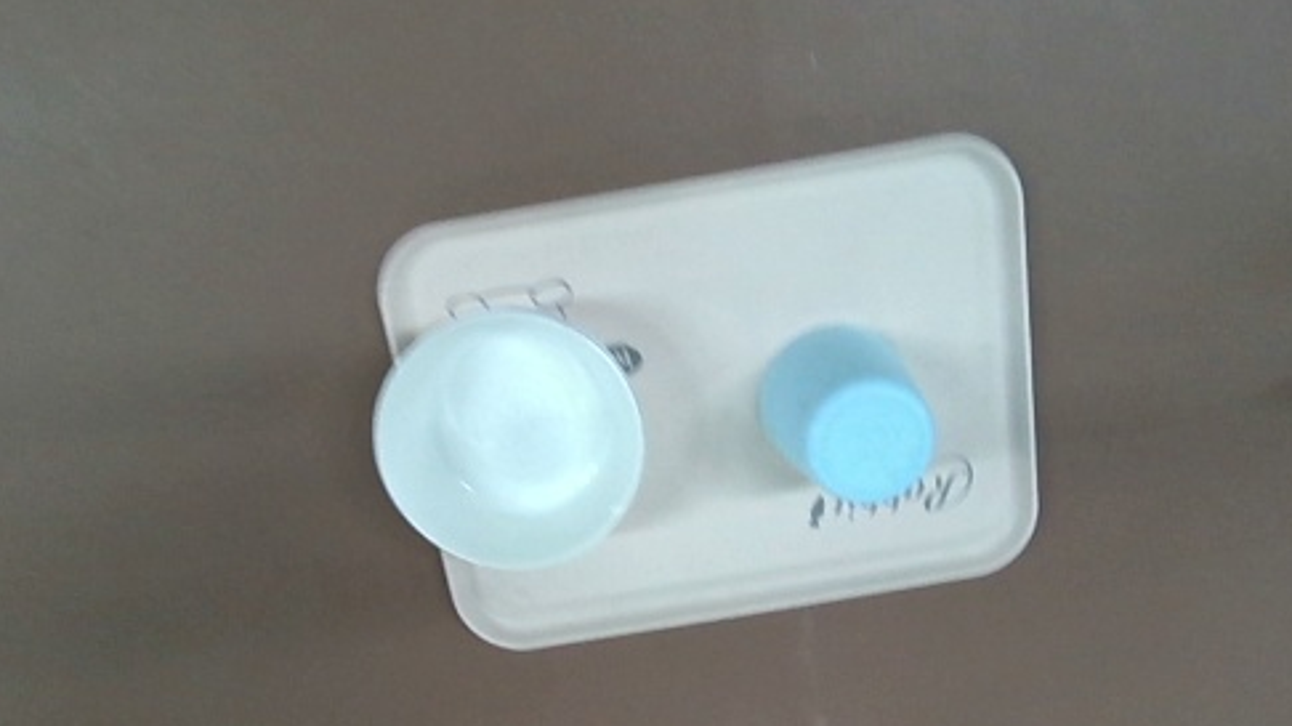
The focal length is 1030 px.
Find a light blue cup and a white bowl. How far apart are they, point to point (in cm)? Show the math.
Light blue cup: pixel (844, 410), depth ≈ 42.7 cm
White bowl: pixel (506, 418), depth ≈ 49.9 cm
Difference in the image plane ≈ 14.9 cm
Depth difference = 49.9 − 42.7 = 7.2 cm
Total distance = √(difference in the image plane² + depth difference²) = √(14.9² + 7.2²) = 16.5 cm
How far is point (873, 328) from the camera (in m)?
0.506
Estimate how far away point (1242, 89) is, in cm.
47.6
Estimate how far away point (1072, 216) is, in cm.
49.3
